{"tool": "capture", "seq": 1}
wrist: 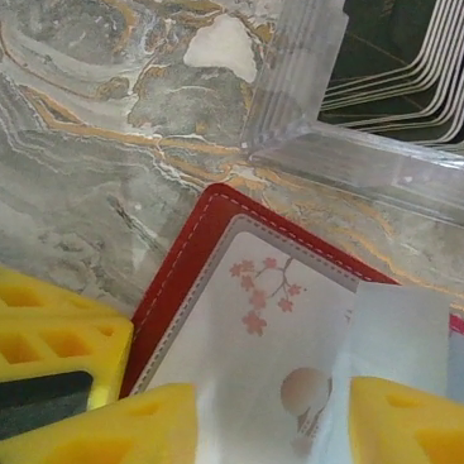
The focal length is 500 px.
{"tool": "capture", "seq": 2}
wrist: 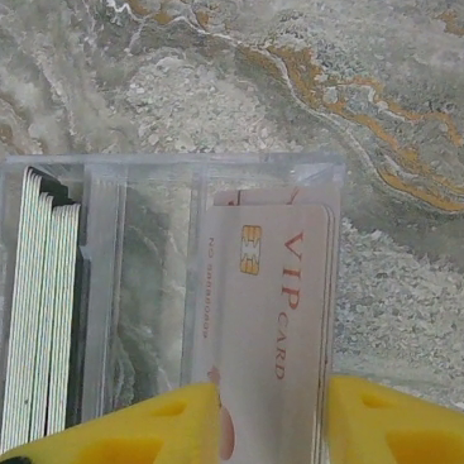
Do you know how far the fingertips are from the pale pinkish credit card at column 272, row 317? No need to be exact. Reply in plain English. Roughly 2 cm.
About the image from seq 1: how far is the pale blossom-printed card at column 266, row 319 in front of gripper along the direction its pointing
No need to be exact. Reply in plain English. Close to 4 cm.
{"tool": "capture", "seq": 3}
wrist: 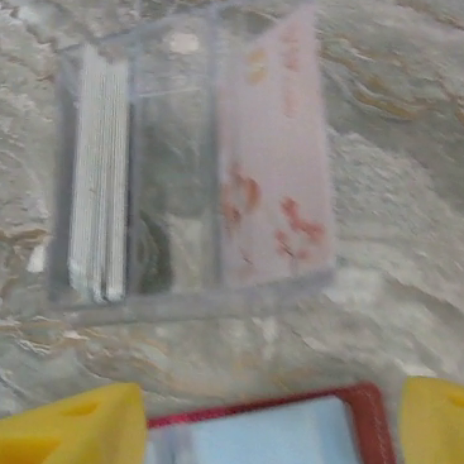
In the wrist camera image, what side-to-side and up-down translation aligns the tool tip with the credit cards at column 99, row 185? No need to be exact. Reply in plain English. Go 6 cm left and 1 cm up.
